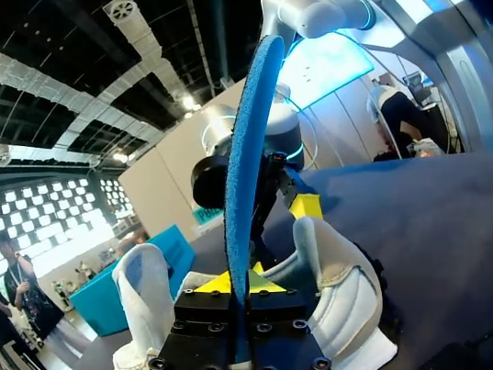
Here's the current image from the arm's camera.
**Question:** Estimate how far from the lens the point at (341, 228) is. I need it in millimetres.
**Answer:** 301 millimetres

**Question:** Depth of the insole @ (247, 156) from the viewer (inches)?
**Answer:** 2.8 inches

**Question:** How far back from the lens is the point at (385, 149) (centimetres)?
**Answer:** 220.0 centimetres

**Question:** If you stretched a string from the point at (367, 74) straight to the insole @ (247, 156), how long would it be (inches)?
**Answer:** 131.0 inches

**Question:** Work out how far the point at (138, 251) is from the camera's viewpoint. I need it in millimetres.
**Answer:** 118 millimetres

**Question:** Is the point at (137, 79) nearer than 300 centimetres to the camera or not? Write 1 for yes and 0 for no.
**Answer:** 0

